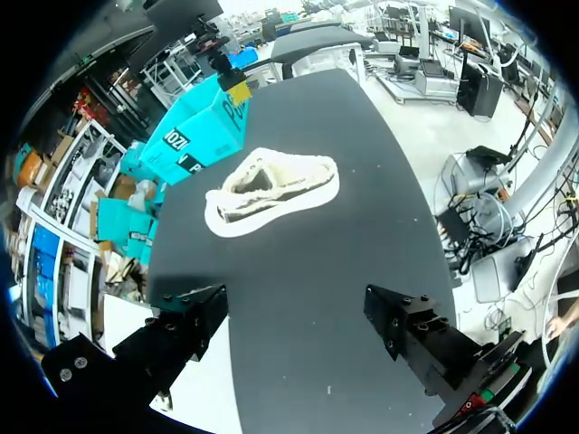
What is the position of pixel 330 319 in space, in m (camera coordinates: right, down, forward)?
(0.051, 0.142, 0.252)

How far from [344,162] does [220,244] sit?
29.7cm

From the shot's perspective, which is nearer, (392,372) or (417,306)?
(417,306)

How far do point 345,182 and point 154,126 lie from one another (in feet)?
12.765

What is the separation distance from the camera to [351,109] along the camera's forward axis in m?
0.420

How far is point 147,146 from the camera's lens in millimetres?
417

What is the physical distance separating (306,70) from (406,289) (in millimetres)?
2852

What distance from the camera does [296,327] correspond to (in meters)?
0.261

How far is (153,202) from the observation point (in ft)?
4.768

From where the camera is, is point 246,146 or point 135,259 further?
point 135,259

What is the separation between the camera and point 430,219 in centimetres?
26.3

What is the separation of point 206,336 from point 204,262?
0.328 metres

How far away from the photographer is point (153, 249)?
440mm

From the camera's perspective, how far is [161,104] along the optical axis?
7.655 ft

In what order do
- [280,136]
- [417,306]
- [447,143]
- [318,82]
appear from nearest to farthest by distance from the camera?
[417,306] → [280,136] → [318,82] → [447,143]

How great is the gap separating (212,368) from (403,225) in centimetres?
42.1

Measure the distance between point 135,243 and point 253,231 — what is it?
4.197ft

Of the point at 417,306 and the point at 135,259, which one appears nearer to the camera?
the point at 417,306

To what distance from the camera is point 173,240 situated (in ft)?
1.383

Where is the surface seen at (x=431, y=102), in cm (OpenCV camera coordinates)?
(136.6, -121.7, 127.5)

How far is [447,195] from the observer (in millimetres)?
849

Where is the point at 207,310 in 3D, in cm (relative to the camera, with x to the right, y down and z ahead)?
(-4.1, 4.1, 7.5)

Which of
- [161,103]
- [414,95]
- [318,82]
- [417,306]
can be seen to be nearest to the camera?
[417,306]
